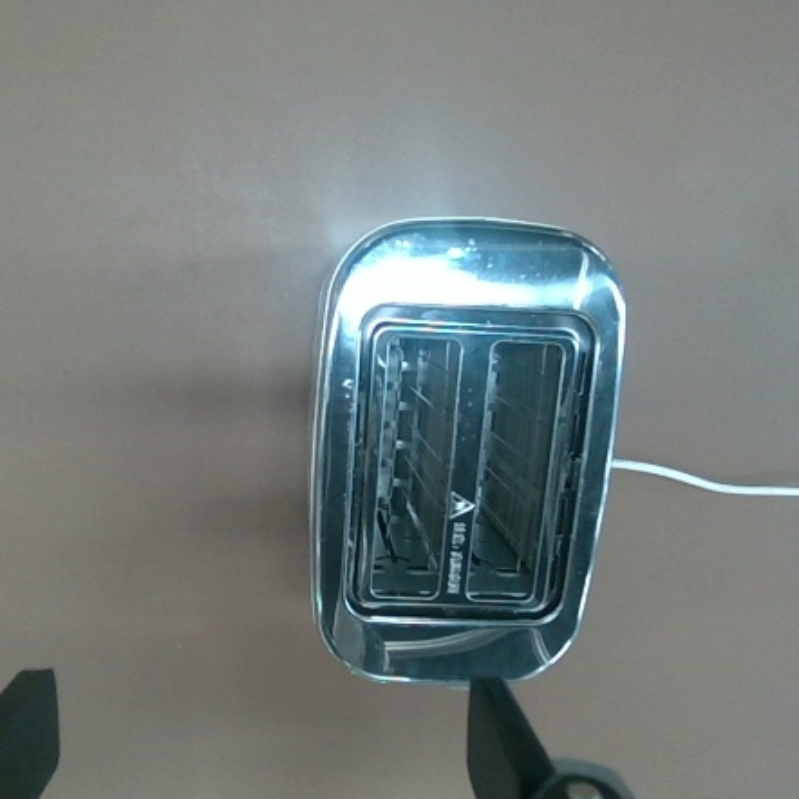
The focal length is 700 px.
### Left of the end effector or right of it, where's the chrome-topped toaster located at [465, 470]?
right

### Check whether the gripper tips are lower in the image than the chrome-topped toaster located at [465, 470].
yes

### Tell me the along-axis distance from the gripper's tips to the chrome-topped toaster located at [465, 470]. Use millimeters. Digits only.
209

